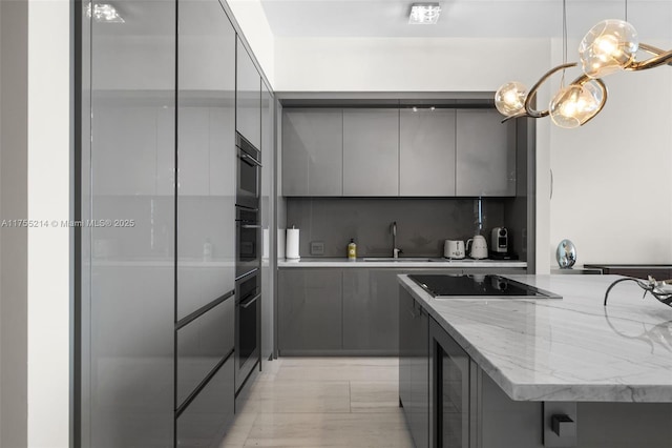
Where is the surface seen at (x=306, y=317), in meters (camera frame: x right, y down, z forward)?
(-0.26, 0.80, 3.77)

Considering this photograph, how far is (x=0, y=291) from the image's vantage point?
910 mm

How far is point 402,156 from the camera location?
3.92 meters

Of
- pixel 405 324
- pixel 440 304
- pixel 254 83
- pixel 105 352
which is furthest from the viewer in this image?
pixel 254 83

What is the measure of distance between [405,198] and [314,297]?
133cm

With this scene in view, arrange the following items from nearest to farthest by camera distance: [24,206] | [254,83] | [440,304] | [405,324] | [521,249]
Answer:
[24,206]
[440,304]
[405,324]
[254,83]
[521,249]

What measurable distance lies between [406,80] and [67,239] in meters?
3.20

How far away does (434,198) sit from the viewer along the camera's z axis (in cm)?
423

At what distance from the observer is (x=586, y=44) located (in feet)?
5.49

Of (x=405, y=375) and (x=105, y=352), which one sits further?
(x=405, y=375)

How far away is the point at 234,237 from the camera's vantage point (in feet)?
7.83

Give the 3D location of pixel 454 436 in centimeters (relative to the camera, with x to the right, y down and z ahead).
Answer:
(37, 67, 138)

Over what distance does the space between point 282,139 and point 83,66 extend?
2905mm

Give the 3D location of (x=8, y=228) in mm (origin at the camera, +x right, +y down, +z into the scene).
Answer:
(-683, 10, 912)

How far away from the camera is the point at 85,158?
107 centimetres

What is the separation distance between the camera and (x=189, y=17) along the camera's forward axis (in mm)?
1715

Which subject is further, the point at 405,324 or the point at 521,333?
the point at 405,324

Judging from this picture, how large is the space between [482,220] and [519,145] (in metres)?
0.78

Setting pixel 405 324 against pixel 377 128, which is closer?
pixel 405 324

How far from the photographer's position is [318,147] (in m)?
3.93

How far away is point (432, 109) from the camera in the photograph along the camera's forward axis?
3.94 metres

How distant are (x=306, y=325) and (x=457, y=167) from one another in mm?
1930

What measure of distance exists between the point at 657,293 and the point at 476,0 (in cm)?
246
